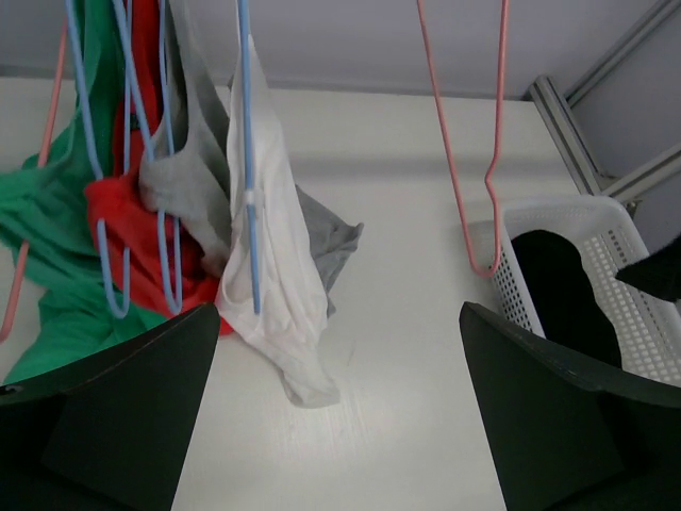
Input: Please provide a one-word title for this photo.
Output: Laundry
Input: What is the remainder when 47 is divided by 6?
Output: The remainder is 5.
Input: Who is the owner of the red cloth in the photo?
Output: The photo does not indicate who owns the red cloth.
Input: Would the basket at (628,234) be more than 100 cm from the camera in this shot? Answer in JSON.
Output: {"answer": false}
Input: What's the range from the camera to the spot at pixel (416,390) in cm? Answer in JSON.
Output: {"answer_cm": 57.7}
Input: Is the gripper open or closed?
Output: It is open.
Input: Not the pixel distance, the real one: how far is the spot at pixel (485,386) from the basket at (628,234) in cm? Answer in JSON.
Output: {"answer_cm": 69.0}
